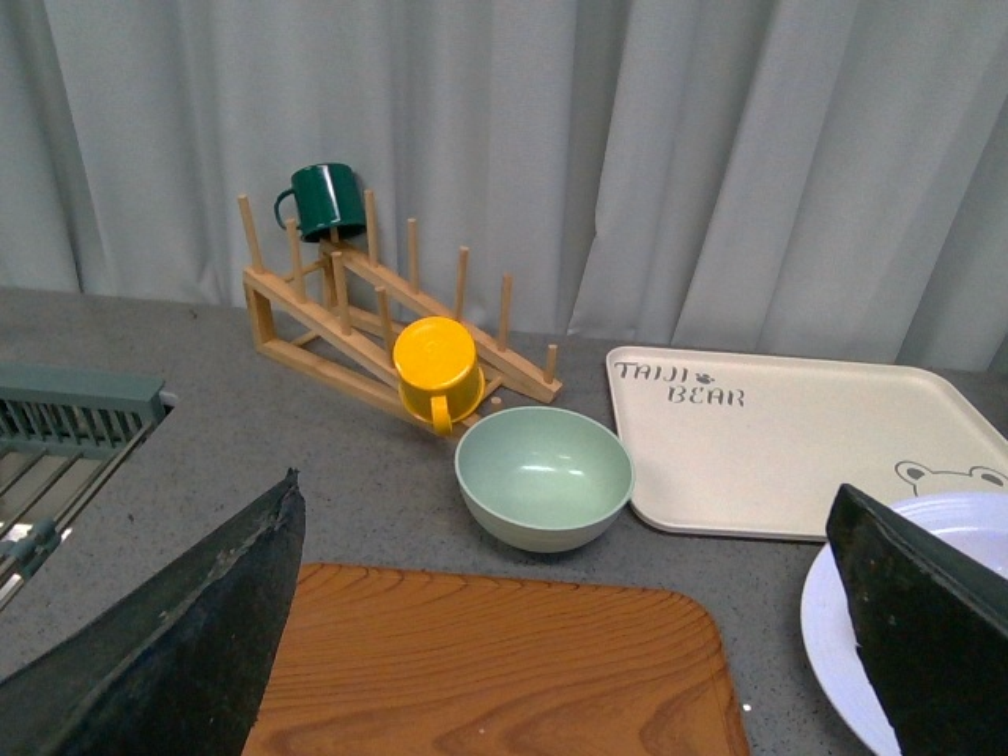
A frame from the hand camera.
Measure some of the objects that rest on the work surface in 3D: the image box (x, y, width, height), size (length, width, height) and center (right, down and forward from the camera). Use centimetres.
1. green bowl: [455, 406, 180, 147]; [13.8, 13.3, 5.6]; [3.2, 8.6, 49.2] cm

